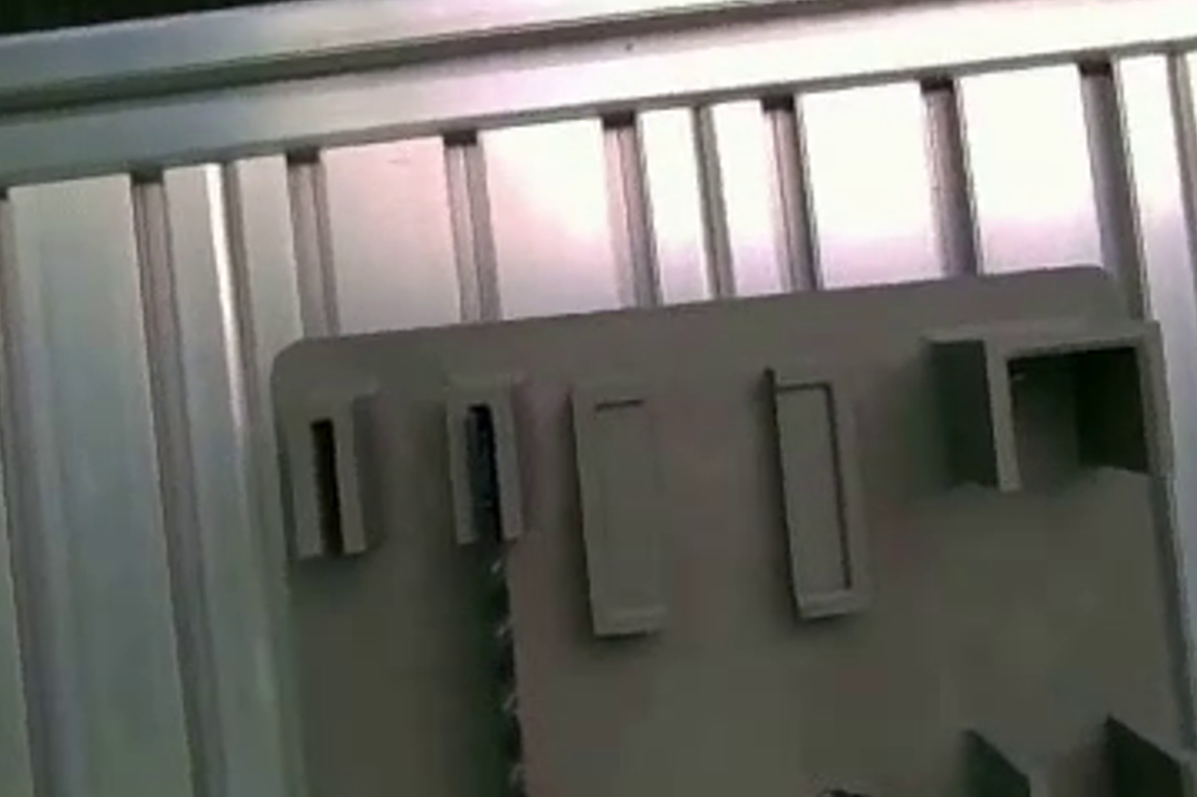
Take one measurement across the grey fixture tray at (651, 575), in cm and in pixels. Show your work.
Real span ≈ 21.1 cm
Opposite edges: (306, 735), (1176, 653)
Span in the image = √((1176 - 306)² + (735 - 653)²) = 874 px
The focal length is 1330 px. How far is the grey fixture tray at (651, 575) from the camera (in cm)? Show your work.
Depth = focal length · real span / span in the image = 1330 · 21.1 / 874 = 32.1 cm
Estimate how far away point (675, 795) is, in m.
0.317
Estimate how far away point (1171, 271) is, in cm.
32.6
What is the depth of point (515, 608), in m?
0.318
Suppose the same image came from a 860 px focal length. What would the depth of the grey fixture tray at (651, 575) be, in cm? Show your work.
Depth = focal length · real span / span in the image = 860 · 21.1 / 874 = 20.8 cm
